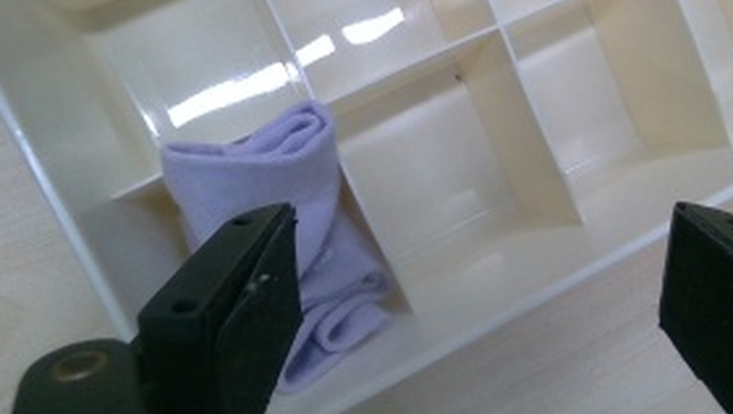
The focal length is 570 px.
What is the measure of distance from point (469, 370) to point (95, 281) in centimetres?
13.9

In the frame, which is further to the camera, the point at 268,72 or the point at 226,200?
the point at 268,72

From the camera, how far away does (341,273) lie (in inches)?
6.39

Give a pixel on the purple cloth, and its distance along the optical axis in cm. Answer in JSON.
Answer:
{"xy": [323, 258], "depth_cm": 16.7}

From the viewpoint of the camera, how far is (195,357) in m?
0.068

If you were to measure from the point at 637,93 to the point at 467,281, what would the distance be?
0.103m

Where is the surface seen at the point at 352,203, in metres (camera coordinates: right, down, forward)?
(-0.004, -0.001, 0.162)

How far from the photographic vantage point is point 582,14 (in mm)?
210

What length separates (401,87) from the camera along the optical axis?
20.2cm

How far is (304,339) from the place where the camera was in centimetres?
15.2

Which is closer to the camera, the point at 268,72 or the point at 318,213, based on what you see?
the point at 318,213

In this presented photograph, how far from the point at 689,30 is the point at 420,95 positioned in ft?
0.294

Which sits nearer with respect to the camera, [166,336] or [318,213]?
[166,336]

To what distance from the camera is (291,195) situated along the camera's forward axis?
0.485 feet

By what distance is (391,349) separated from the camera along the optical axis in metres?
0.141

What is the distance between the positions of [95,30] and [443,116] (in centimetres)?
11.8

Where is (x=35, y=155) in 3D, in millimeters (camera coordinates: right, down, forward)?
(-66, -10, 120)

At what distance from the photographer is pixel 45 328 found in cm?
19.3
